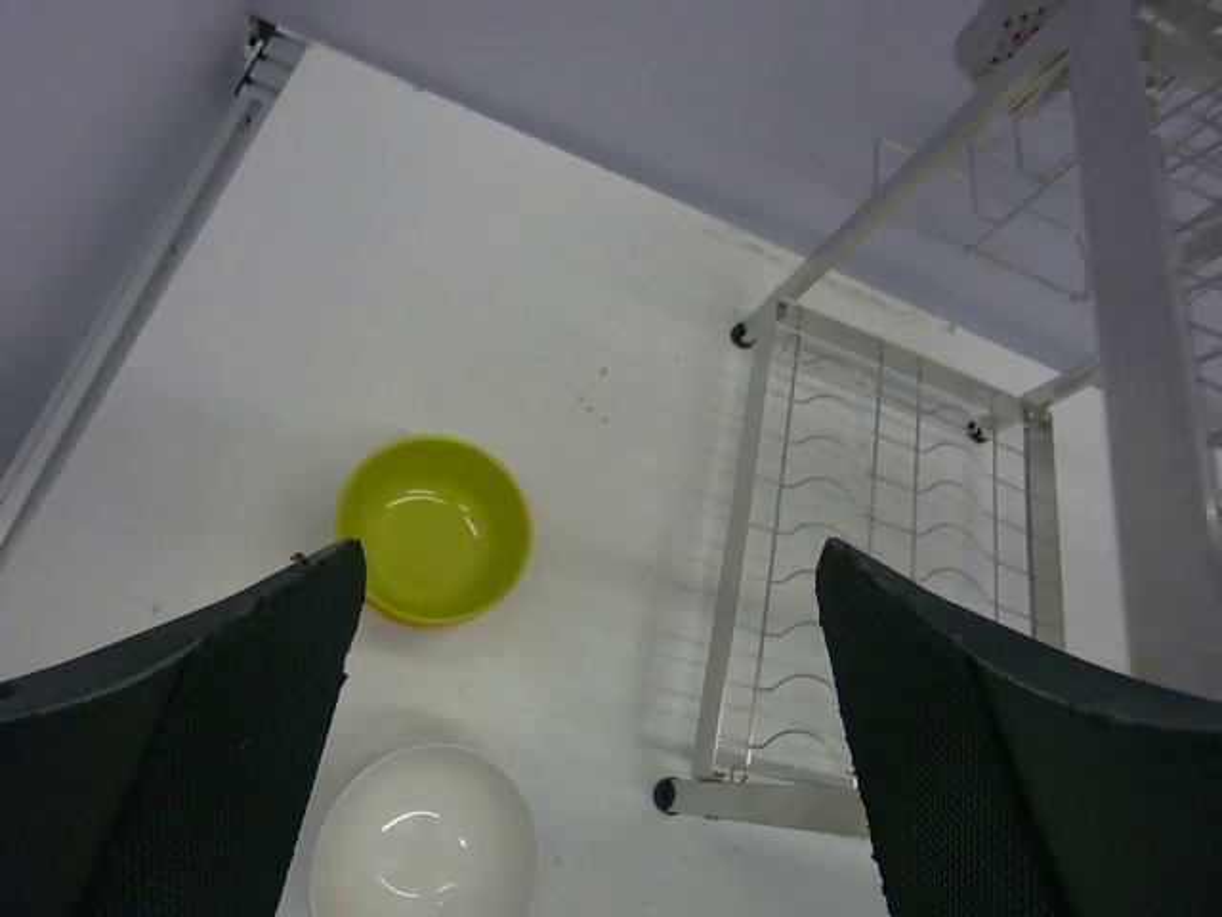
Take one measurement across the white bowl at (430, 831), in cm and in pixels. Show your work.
Actual size ~ 12.0 cm
Edges: (321, 831), (533, 831)
Size in the image = 533 - 321 = 212 px
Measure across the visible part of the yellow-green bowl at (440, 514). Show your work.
Actual size ~ 11.4 cm
Edges: (395, 441), (477, 614)
Size in the image = sqrt((477 - 395)**2 + (614 - 441)**2) = 191 px
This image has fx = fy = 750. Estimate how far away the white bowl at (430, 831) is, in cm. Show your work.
Depth = focal length * actual size / size in the image = 750 * 12.0 / 212 = 42.5 cm
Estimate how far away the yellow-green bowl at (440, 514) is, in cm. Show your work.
Depth = focal length * actual size / size in the image = 750 * 11.4 / 191 = 44.8 cm
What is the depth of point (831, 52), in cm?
54.9
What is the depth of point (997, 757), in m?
0.080
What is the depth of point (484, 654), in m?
0.488
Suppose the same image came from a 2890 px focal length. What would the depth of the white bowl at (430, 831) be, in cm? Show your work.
Depth = focal length * actual size / size in the image = 2890 * 12.0 / 212 = 163.6 cm
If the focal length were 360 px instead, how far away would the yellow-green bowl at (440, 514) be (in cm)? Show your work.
Depth = focal length * actual size / size in the image = 360 * 11.4 / 191 = 21.5 cm
